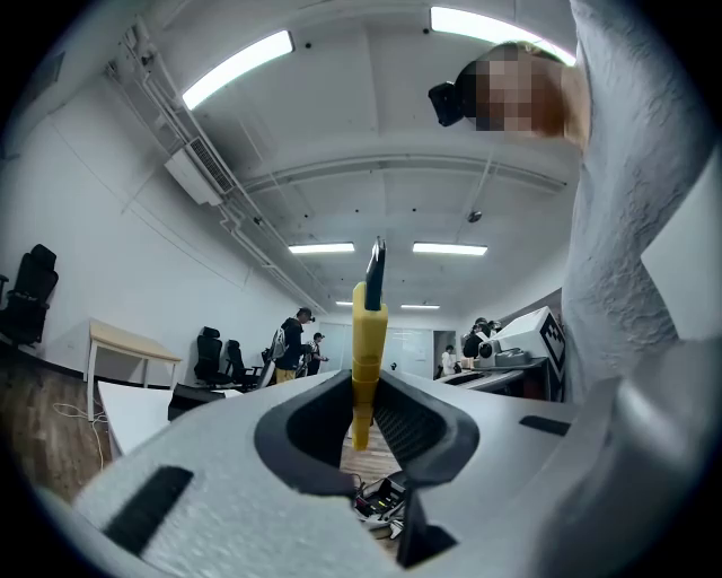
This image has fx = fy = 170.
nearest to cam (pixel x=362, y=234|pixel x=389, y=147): pixel x=389, y=147
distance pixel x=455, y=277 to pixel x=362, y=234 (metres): 2.96
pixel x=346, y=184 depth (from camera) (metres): 2.33
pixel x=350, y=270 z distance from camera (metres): 4.85
